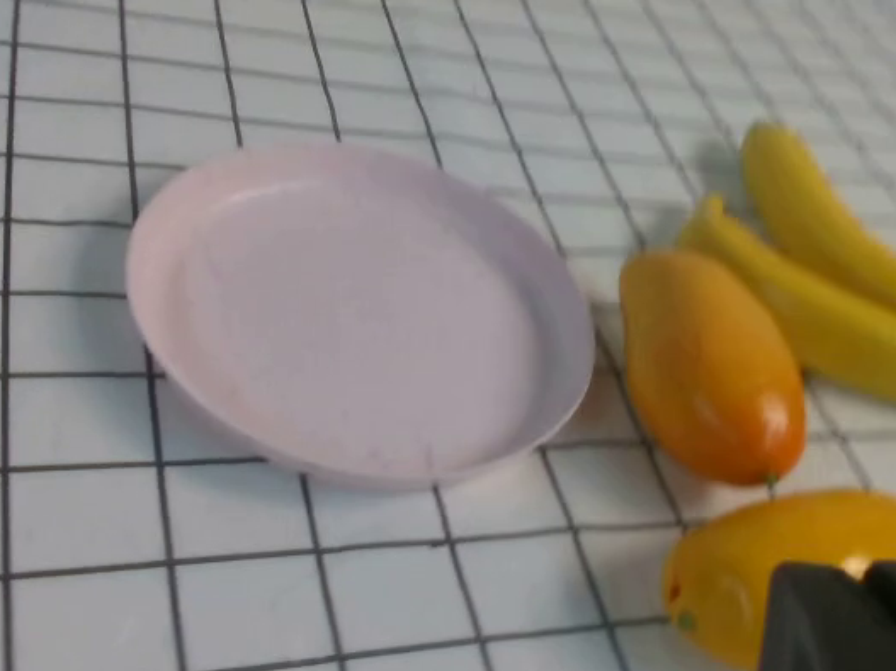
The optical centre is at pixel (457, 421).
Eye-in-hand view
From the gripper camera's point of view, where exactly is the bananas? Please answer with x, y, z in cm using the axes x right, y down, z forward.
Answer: (16.0, -4.0, 43.3)
